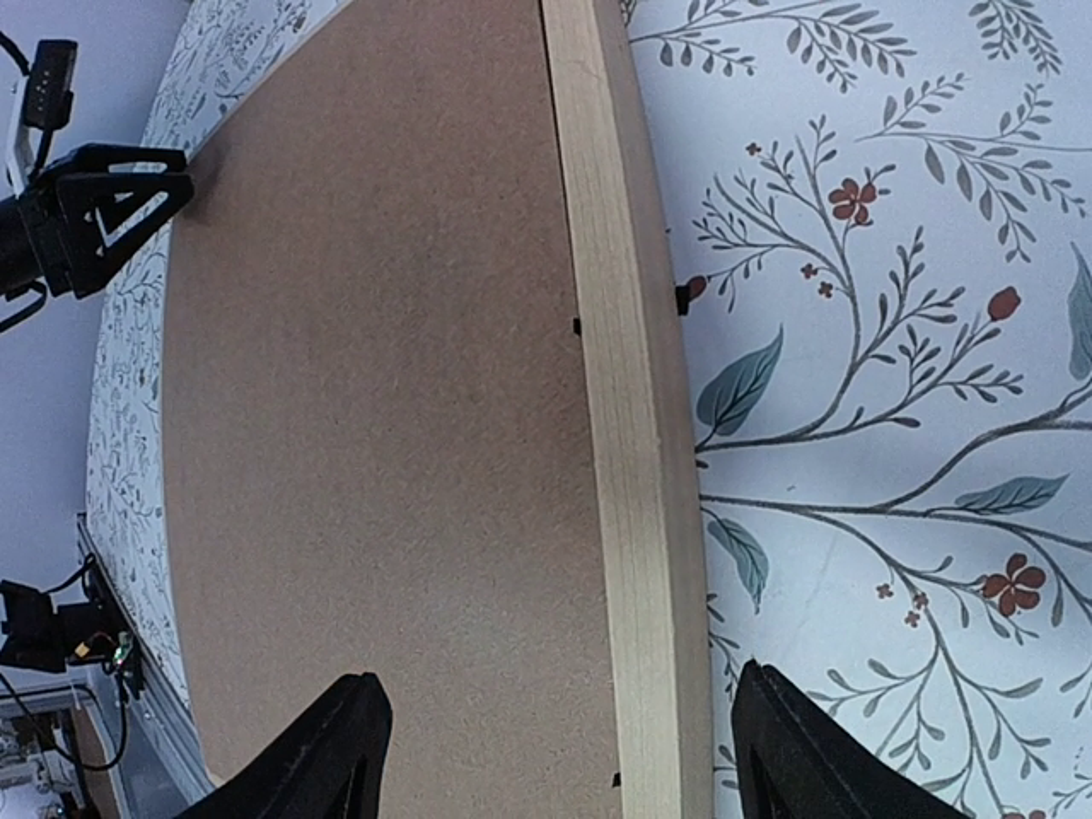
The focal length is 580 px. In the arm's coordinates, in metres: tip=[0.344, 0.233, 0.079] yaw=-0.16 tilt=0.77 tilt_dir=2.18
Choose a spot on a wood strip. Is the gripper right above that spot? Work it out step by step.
Wood strip: at (638, 391)
Spot straight below the gripper: (667, 632)
Offset right in the picture ≈ -0.006 m
Offset up in the picture ≈ 0.060 m
Picture right, in the arm's axes = (cos(yaw), sin(yaw)) = (cos(-0.16), sin(-0.16)) = (0.987, -0.159)
Picture up, in the arm's axes = (-sin(yaw), cos(yaw)) = (0.159, 0.987)
Move = offset right * picture right + offset up * picture up = -0.006 * (0.987, -0.159) + 0.060 * (0.159, 0.987) = (0.004, 0.060) m
New position = tip + move = (0.344, 0.233) + (0.004, 0.060) = (0.348, 0.293) m
Length of the move = sqrt(0.004^2 + 0.060^2) = 0.060 m
Lined up (within 0.02 m)? 0.060 >= 0.02, so no
